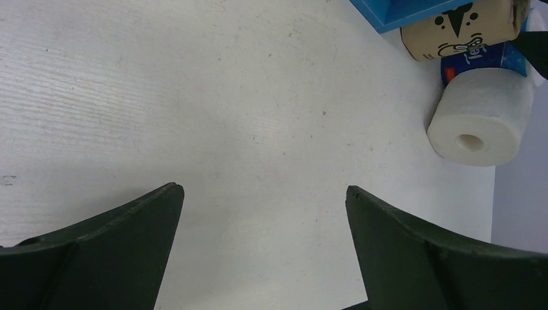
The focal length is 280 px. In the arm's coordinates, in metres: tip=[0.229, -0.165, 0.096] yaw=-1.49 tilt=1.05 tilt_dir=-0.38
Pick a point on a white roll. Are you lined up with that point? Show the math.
White roll: pixel (476, 129)
Spot straight below the gripper: (198, 180)
Offset right in the image ~ 0.360 m
Offset up in the image ~ 0.060 m
Image right, in the arm's axes = (cos(yaw), sin(yaw)) = (cos(-1.49), sin(-1.49)) = (0.081, -0.997)
Image up, in the arm's axes = (-sin(yaw), cos(yaw)) = (0.997, 0.081)
Move = offset right * image right + offset up * image up = 0.360 * (0.081, -0.997) + 0.060 * (0.997, 0.081) = (0.089, -0.354) m
New position = tip + move = (0.229, -0.165) + (0.089, -0.354) = (0.318, -0.519) m
Distance to move = sqrt(0.089**2 + (-0.354)**2) = 0.365 m
Lined up (within 0.02 m)? 0.365 >= 0.02, so no
